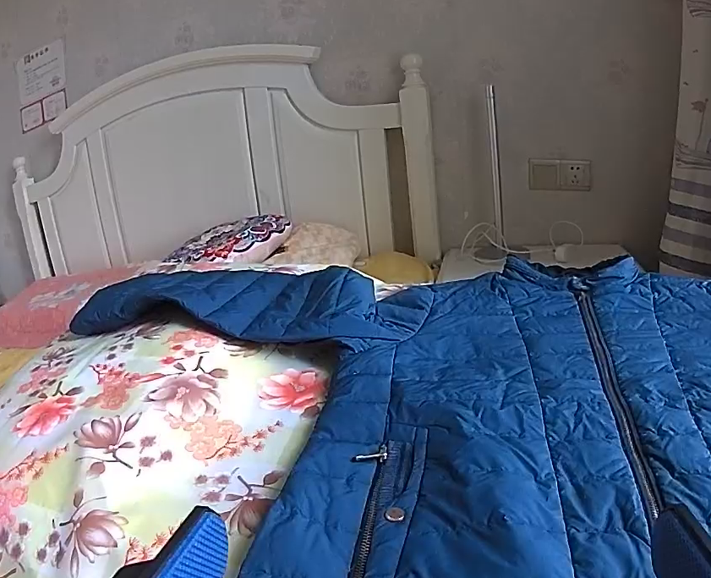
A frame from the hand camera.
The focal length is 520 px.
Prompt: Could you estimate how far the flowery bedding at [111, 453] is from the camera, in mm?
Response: 431 mm or so.

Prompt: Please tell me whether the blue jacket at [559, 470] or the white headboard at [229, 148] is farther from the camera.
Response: I'd go with the white headboard.

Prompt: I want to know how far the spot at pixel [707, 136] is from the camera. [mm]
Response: Approximately 979 mm.

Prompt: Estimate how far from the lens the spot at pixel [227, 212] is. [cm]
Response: Looks like 161.3 cm.

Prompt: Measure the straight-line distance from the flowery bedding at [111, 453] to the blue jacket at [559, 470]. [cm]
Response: It's about 38.9 cm.

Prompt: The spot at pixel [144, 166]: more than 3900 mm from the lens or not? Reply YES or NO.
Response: NO

